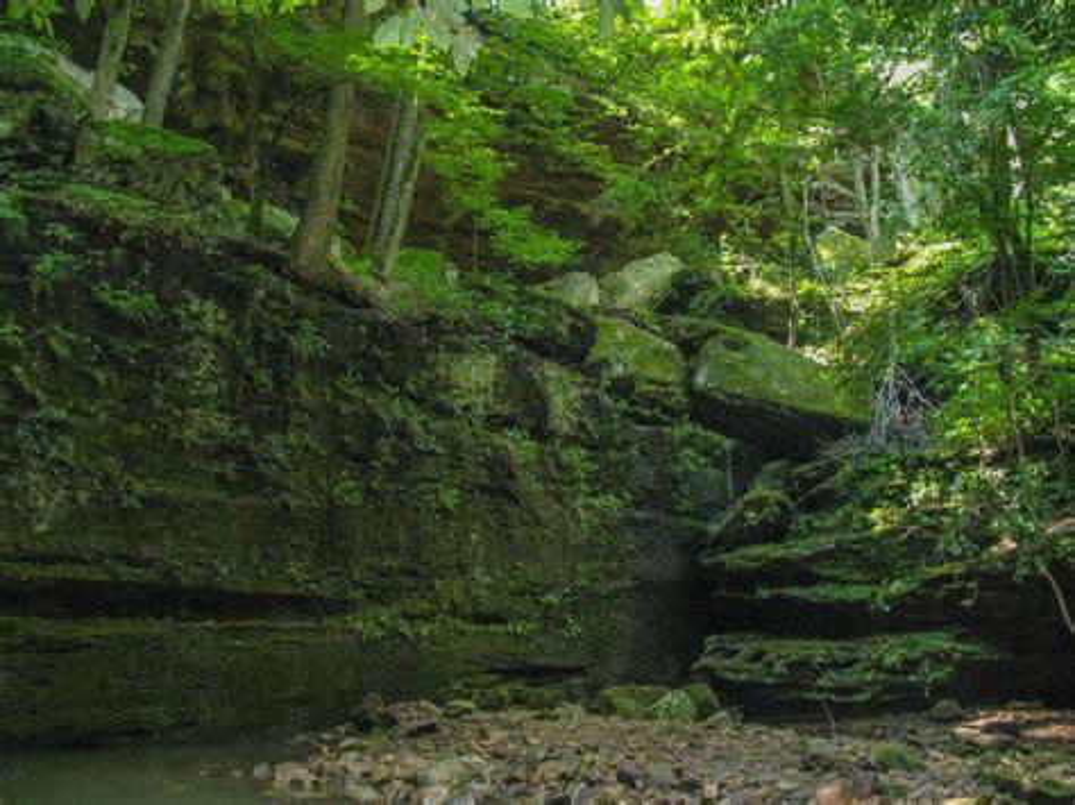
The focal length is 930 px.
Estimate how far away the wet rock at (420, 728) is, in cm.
751.4
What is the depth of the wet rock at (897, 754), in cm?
644.9
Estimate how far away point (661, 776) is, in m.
6.031
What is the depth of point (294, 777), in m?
6.172
